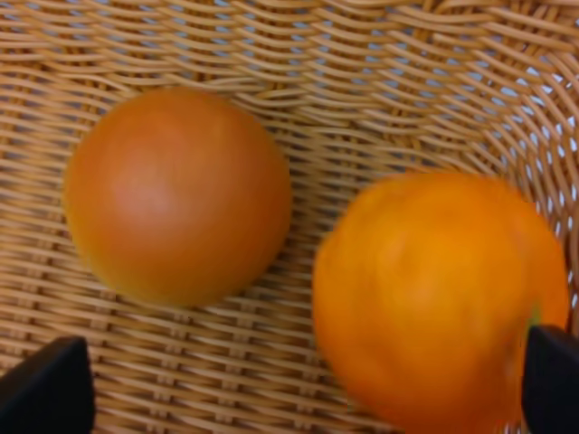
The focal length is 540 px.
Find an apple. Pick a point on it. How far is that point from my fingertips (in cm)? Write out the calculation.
Where the fingertips would meet: at (309, 360), depth ≈ 12.0 cm
Apple: at (175, 194), depth ≈ 15.3 cm
Ahead = object depth − fingertip depth = 15.3 − 12.0 = 3.3 cm
Right of the fingertips ≈ -3.6 cm
Down from the fingertips ≈ -3.8 cm
Total distance = √(ahead² + right² + down²) = √(3.3² + (-3.6)² + (-3.8)²) = 6.2 cm
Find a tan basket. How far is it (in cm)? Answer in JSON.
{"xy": [271, 37], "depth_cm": 19.0}
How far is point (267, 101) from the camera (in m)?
0.207
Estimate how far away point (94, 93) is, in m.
0.208
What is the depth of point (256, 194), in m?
0.165
